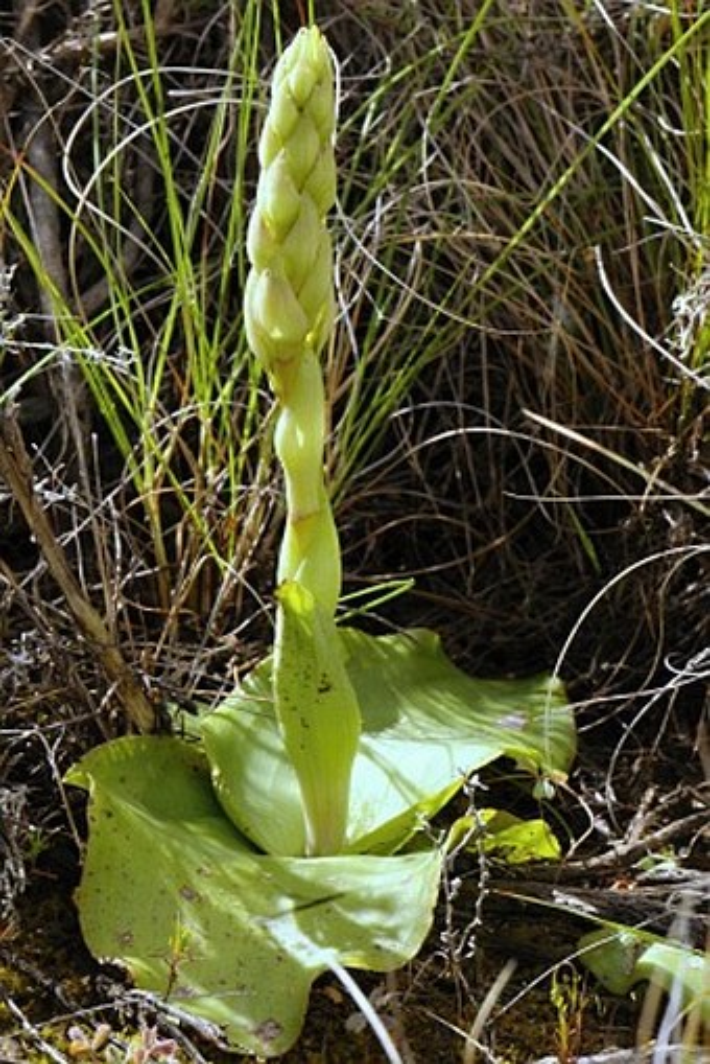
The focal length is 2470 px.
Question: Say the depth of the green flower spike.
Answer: 80.7 cm

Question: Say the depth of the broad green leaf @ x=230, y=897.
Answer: 80.5 cm

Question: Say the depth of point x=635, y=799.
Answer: 92.3 cm

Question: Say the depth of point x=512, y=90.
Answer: 104.9 cm

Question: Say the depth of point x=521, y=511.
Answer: 104.6 cm

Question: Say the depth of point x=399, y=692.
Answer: 92.2 cm

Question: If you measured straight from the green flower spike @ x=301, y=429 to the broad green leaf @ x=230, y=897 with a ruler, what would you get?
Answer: 15.4 cm

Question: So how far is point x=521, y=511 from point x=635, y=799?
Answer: 16.8 cm

